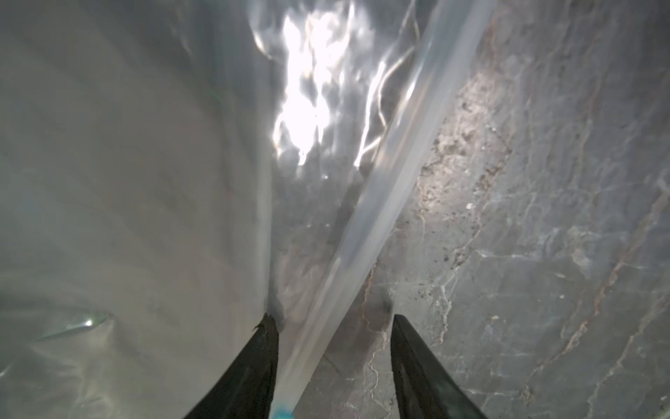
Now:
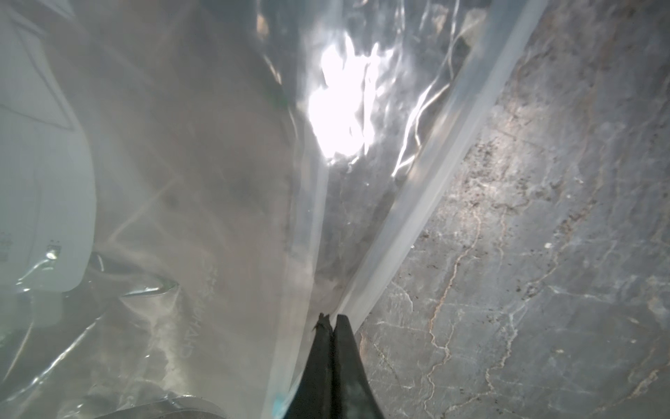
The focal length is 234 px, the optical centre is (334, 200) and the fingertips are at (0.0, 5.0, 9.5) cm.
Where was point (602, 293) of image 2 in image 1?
[528, 251]
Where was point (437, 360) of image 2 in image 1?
[376, 346]
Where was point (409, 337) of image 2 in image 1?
[343, 326]
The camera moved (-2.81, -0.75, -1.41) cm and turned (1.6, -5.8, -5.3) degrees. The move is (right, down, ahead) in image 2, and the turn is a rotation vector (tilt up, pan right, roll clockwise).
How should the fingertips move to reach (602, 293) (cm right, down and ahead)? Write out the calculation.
Match in image 1: (528, 251)
Lens distortion: small
With the camera's turn undone = (528, 251) rotated by (-1.6, 5.8, 5.3) degrees = (567, 284)
Parallax in x = 567 - 602 = -35 px
Pixels from centre = 567 - 334 = 233 px
Depth = (focal length * move right - pixels from centre * move ahead) / parallax = (234 * (-2.81) - 233 * (-1.41)) / (-35) = (-657.54 - (-328.53)) / (-35) = -329.01 / (-35) = 9.4 cm
Right of the camera ~ 10.8 cm
Down from the camera ~ 3.5 cm
From the fingertips = (right, down, depth) - fingertips = (10.8, 3.5, 9.4) - (0.0, 5.0, 9.5) = (10.8, -1.5, -0.1) cm
Between the fingers? no
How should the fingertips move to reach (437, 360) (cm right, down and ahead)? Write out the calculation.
Match in image 1: (376, 346)
Lens distortion: small
With the camera's turn undone = (376, 346) rotated by (-1.6, 5.8, 5.3) degrees = (387, 363)
Parallax in x = 387 - 437 = -50 px
Pixels from centre = 387 - 334 = 53 px
Depth = (focal length * move right - pixels from centre * move ahead) / parallax = (234 * (-2.81) - 53 * (-1.41)) / (-50) = (-657.54 - (-74.73)) / (-50) = -582.81 / (-50) = 11.7 cm
Right of the camera ~ 5.2 cm
Down from the camera ~ 7.5 cm
From the fingertips = (right, down, depth) - fingertips = (5.2, 7.5, 11.7) - (0.0, 5.0, 9.5) = (5.2, 2.5, 2.2) cm
Between the fingers? no
